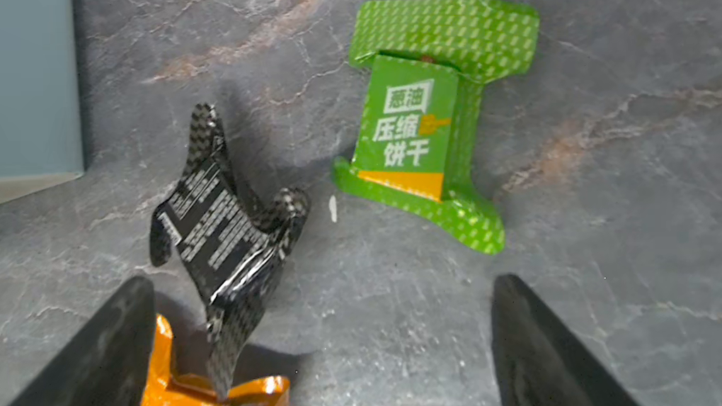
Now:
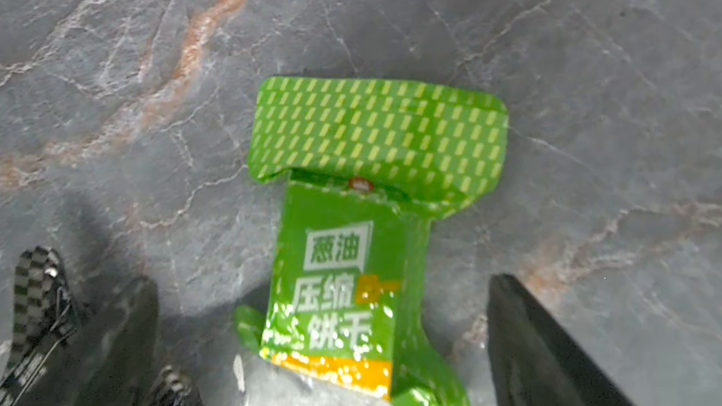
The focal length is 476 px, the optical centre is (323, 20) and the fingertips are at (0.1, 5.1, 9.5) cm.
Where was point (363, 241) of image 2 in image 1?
[425, 92]
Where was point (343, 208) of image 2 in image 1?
[413, 72]
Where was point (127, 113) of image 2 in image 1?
[266, 26]
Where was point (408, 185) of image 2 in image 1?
[460, 62]
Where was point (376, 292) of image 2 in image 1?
[434, 126]
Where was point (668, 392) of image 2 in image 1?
[669, 236]
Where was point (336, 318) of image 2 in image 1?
[404, 144]
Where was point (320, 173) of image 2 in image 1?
[398, 53]
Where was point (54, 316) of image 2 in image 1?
[211, 151]
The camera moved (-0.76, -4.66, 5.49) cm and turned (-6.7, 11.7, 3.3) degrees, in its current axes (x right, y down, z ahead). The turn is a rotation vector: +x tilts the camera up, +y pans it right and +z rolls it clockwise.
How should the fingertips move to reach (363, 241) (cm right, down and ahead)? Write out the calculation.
Same point in image 1: (425, 92)
Lens distortion: small
Corrected for the turn = (425, 92) rotated by (6.7, -11.7, -3.3) degrees = (328, 32)
Shift in y = 32 - 241 = -209 px
Pixels from centre = 32 - 20 = 12 px
Depth = (focal length * move down - pixels from centre * move ahead) / shift = (476 * (-4.66) - 12 * 5.49) / (-209) = (-2218.16 - 65.88) / (-209) = -2284.04 / (-209) = 10.9 cm
Right of the camera ≈ 0.9 cm
Down from the camera ≈ 4.8 cm
Offset = (right, down, depth) - fingertips = (0.9, 4.8, 10.9) - (0.1, 5.1, 9.5) = (0.8, -0.3, 1.4) cm
Is that point where the fingertips would close? maybe
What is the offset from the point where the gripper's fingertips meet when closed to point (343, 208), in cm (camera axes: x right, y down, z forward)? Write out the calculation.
Same point in image 1: (413, 72)
Lens distortion: small
Corrected for the turn = (413, 72) rotated by (6.7, -11.7, -3.3) degrees = (316, 13)
Shift in y = 13 - 208 = -195 px
Pixels from centre = 13 - 20 = -7 px
Depth = (focal length * move down - pixels from centre * move ahead) / shift = (476 * (-4.66) - (-7) * 5.49) / (-195) = (-2218.16 - (-38.43)) / (-195) = -2179.73 / (-195) = 11.2 cm
Right of the camera ≈ 0.5 cm
Down from the camera ≈ 4.1 cm
Offset = (right, down, depth) - fingertips = (0.5, 4.1, 11.2) - (0.1, 5.1, 9.5) = (0.4, -1.0, 1.7) cm
Is that point where the fingertips would close? no
